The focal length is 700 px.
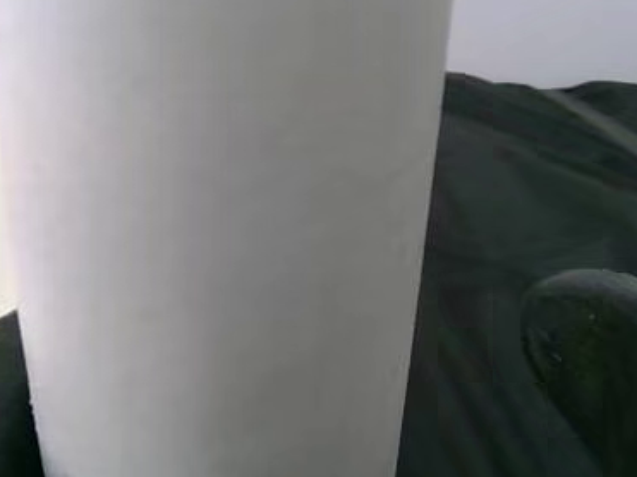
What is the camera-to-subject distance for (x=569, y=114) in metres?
0.473

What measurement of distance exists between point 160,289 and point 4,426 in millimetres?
24

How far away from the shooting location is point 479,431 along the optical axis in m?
0.198

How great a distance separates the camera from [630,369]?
3.07 inches

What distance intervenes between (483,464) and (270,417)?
0.476ft

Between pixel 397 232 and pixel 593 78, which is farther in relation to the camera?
pixel 593 78

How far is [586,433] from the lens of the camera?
8.5 centimetres

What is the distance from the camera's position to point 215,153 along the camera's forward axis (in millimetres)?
49

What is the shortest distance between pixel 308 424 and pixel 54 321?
0.023m

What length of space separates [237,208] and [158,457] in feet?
0.072

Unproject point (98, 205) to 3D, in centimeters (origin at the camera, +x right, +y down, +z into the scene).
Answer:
(-1.7, -0.3, 5.1)

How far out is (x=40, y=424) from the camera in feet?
0.202

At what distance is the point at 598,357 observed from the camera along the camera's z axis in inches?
3.25

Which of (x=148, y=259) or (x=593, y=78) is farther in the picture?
(x=593, y=78)

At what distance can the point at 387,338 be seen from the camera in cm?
6.2

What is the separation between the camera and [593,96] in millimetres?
491

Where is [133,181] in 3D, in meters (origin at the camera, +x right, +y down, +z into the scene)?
(-0.014, -0.004, 0.050)

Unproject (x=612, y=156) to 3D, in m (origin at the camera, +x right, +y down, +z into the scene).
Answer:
(0.170, -0.048, 0.416)

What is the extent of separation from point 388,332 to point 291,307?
1.2cm
